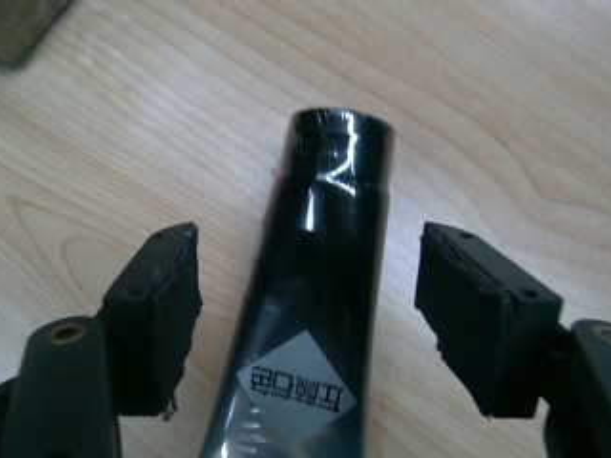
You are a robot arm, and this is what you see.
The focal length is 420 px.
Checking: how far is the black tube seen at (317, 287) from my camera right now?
12.2 centimeters
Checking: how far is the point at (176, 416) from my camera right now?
14.8 centimeters
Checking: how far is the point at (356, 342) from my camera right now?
12.3 centimeters
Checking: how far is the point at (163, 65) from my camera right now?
17.1 centimeters
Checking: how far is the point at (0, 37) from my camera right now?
15.4 centimeters
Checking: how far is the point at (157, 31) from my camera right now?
17.4 centimeters
